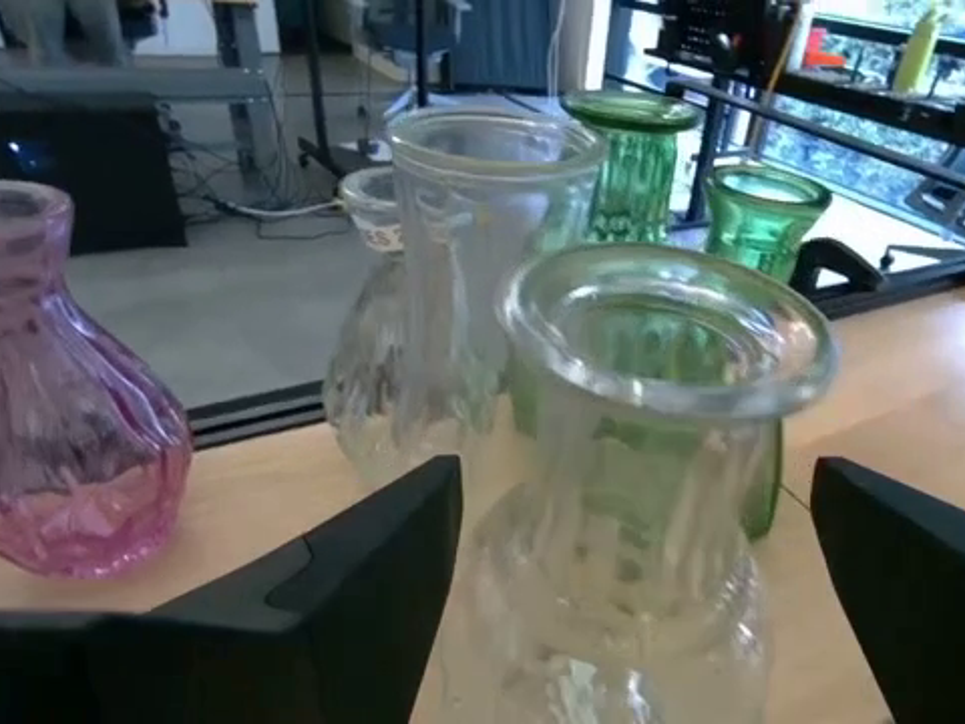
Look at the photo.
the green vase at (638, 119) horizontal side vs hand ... right
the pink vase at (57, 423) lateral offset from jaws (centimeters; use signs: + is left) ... 15
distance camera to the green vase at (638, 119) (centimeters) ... 21
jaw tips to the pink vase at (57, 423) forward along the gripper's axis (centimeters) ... 6
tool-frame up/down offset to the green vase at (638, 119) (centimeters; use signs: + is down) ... -6
